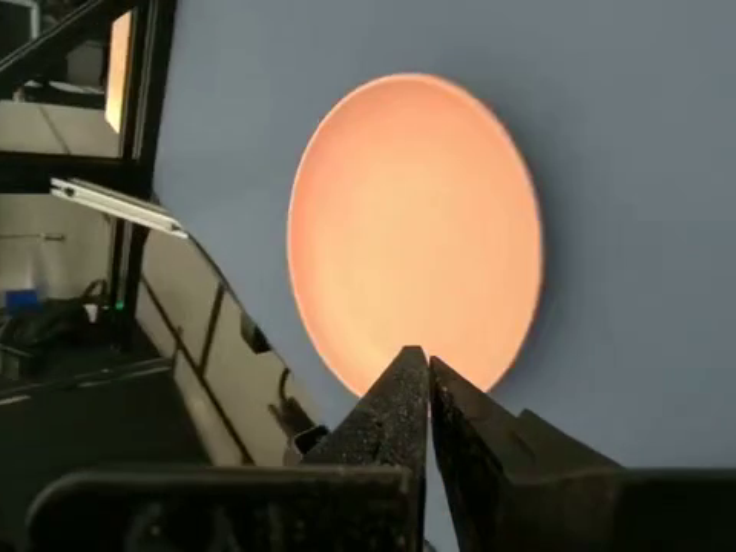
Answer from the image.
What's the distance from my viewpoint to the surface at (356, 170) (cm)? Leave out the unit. 32.4
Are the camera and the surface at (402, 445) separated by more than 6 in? No.
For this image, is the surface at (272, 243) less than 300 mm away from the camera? No.
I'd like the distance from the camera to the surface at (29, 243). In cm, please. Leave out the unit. 399.1
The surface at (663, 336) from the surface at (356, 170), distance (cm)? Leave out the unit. 19.9
